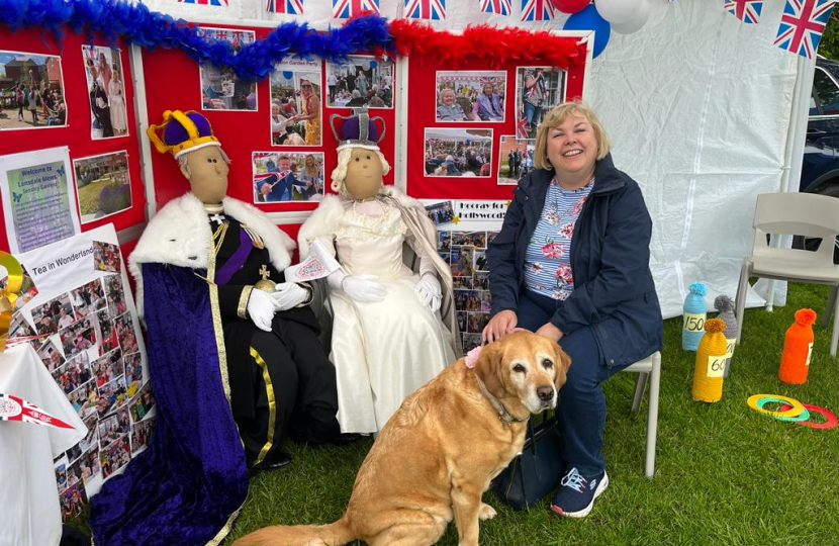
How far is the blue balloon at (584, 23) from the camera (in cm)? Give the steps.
Edges: (570, 14), (605, 48)
Real size ≈ 28.5 cm
Size in pixels = sqrt((605 - 570)^2 + (48 - 14)^2) = 49 px
Focal length ≈ 660 px
Distance = focal length * real size / size in pixels = 660 * 28.5 / 49 = 383.9 cm
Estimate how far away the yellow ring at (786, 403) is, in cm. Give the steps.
Edges: (747, 399), (803, 412)
Real size ≈ 34.4 cm
Size in pixels = sqrt((803 - 747)^2 + (412 - 399)^2) = 57 px
Distance = focal length * real size / size in pixels = 660 * 34.4 / 57 = 398.3 cm
